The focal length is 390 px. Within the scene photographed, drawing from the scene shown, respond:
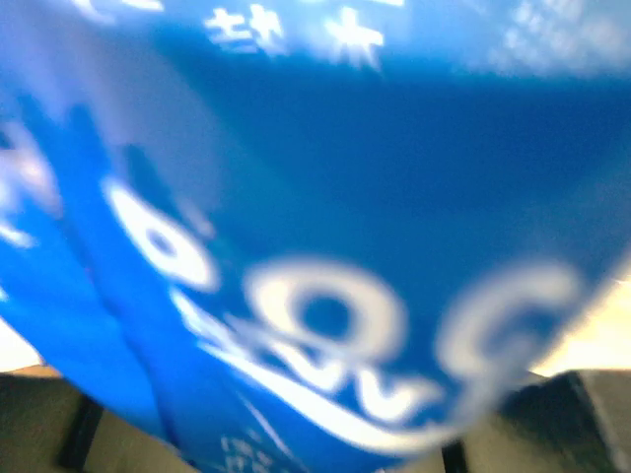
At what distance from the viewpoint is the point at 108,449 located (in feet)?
0.428

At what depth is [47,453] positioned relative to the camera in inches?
4.02

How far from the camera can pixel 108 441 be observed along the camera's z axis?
0.130 m

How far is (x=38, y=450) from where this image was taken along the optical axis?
99mm
